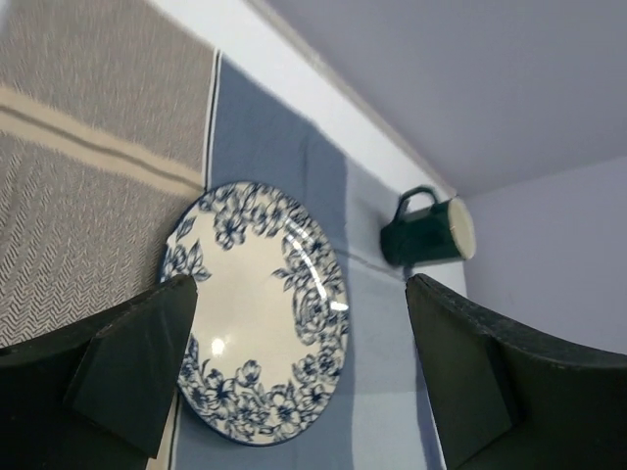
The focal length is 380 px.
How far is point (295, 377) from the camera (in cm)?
34.5
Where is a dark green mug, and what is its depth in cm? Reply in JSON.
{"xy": [436, 234], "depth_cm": 48.3}
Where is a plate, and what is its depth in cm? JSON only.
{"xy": [266, 352], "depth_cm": 32.6}
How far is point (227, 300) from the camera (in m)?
0.31
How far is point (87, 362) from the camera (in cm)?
8.1
